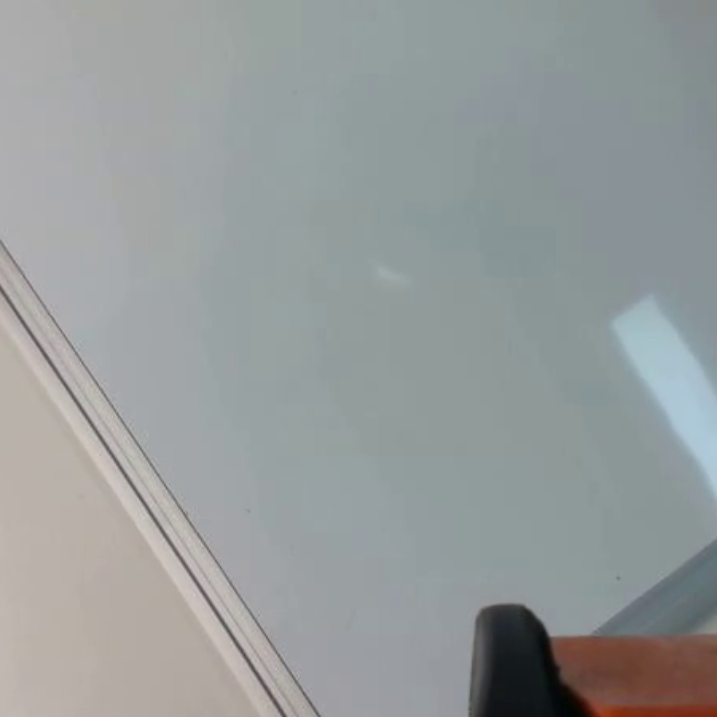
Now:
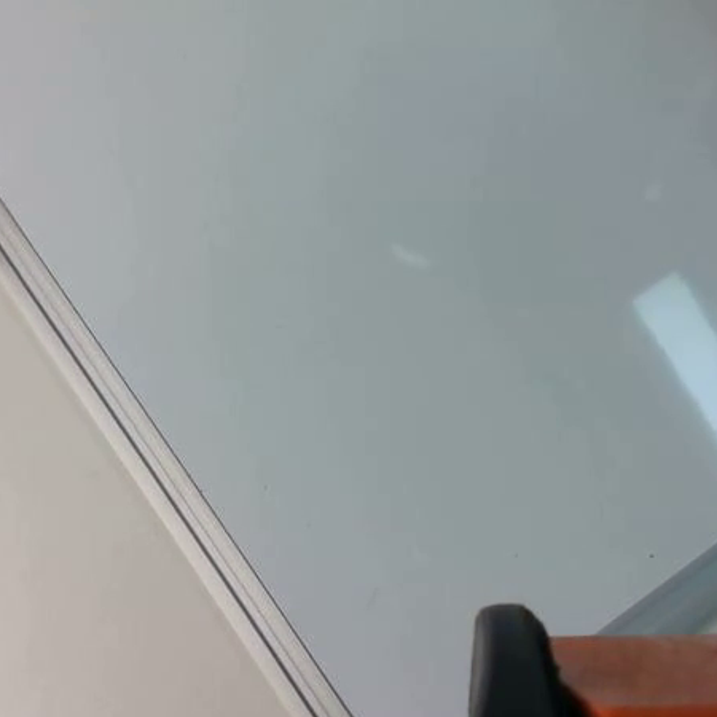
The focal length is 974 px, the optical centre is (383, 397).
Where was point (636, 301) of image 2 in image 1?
[614, 323]
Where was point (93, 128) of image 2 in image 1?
[81, 157]
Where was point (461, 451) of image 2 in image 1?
[441, 472]
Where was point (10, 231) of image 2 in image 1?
[0, 258]
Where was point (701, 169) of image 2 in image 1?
[676, 195]
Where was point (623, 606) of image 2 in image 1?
[601, 624]
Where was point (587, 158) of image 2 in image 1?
[564, 185]
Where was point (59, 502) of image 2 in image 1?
[47, 524]
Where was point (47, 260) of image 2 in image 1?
[35, 286]
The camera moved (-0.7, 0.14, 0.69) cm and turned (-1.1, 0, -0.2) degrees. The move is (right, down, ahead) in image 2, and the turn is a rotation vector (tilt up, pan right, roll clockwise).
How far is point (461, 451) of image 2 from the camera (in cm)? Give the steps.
Match in image 1: (441, 472)
Lens distortion: small
With the camera's turn undone = (441, 472) rotated by (1.1, 0, 0.2) degrees = (441, 453)
Shift in x = 441 - 461 = -20 px
Pixels from centre = 441 - 383 = 58 px
Depth = (focal length * move right - pixels from centre * move ahead) / shift = (974 * (-0.7) - 58 * 0.69) / (-20) = (-681.8 - 40.02) / (-20) = -721.82 / (-20) = 36.1 cm
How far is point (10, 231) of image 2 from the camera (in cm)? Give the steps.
Match in image 1: (0, 258)
Lens distortion: small
With the camera's turn undone = (0, 258) rotated by (1.1, 0, 0.2) degrees = (-1, 238)
Shift in x = -1 - 10 = -11 px
Pixels from centre = -1 - 383 = -384 px
Depth = (focal length * move right - pixels from centre * move ahead) / shift = (974 * (-0.7) - (-384) * 0.69) / (-11) = (-681.8 - (-264.96)) / (-11) = -416.84 / (-11) = 37.9 cm
